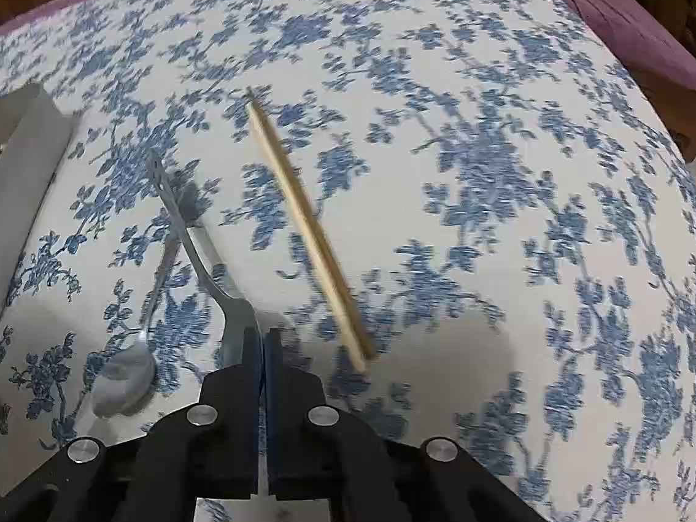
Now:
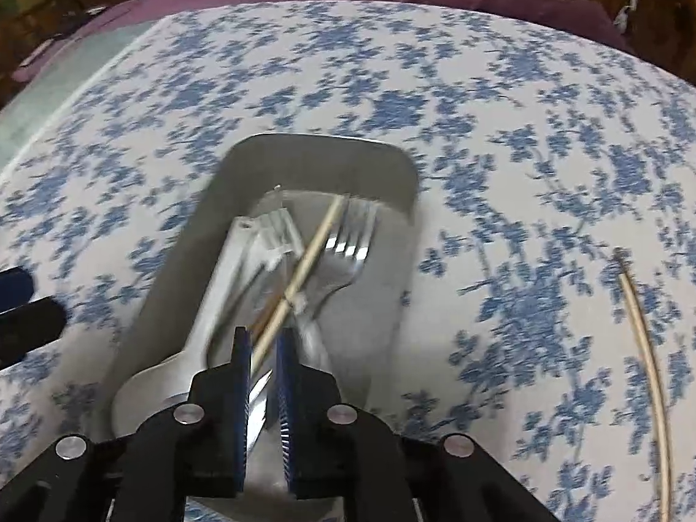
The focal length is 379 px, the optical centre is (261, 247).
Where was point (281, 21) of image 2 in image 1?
[57, 24]
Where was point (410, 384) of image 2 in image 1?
[45, 232]
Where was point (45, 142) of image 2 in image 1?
out of view
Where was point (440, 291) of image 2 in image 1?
[77, 167]
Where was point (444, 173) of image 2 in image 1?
[109, 91]
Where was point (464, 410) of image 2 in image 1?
[76, 239]
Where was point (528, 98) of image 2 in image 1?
[215, 13]
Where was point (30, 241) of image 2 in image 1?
out of view
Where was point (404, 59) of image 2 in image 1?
[124, 22]
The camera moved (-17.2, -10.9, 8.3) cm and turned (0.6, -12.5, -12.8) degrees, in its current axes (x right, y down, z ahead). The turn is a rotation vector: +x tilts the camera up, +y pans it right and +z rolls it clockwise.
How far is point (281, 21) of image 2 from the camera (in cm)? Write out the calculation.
In image 1: (57, 24)
Lens distortion: too large to triangulate
Depth ~ 47.3 cm
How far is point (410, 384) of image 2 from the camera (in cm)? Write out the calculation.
In image 1: (45, 232)
Lens distortion: too large to triangulate
Depth ~ 18.2 cm
